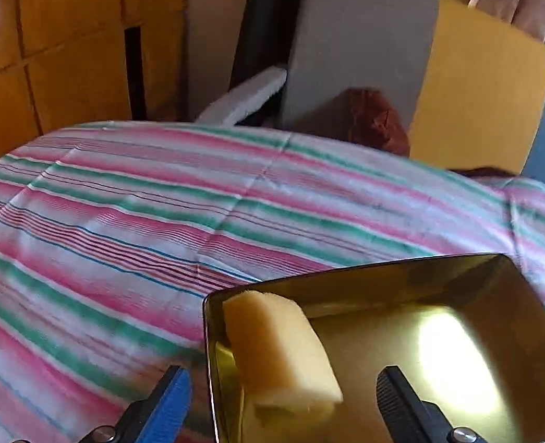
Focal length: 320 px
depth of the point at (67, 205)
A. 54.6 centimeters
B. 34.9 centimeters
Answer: B.
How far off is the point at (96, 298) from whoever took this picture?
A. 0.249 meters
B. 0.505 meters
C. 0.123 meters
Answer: A.
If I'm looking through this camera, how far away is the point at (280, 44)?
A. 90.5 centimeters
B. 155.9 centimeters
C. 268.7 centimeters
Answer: A.
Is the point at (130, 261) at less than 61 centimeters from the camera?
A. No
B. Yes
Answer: B.
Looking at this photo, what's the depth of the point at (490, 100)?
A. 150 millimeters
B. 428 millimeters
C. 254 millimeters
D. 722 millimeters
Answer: D.
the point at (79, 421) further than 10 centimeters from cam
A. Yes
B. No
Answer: A.
